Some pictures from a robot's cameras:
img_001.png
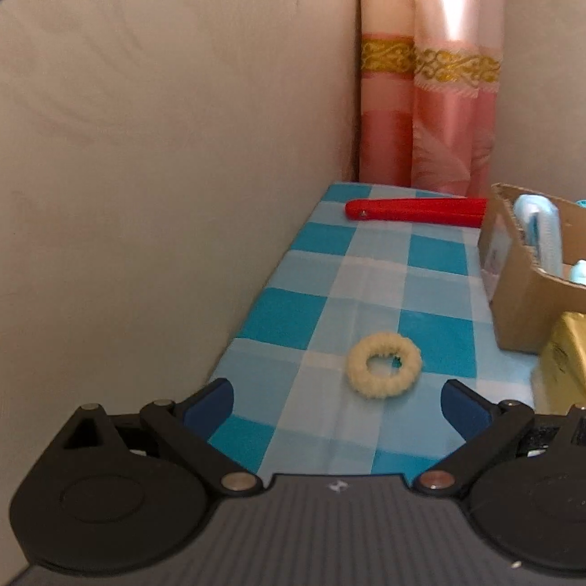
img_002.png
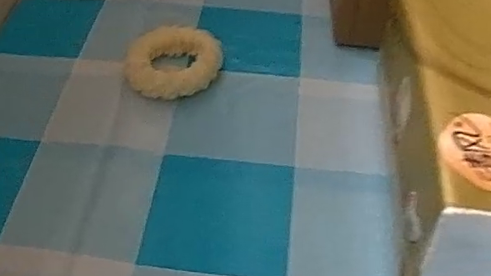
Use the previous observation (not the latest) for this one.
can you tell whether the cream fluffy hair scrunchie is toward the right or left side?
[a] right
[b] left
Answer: [a]
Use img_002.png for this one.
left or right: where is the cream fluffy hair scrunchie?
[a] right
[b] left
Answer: [b]
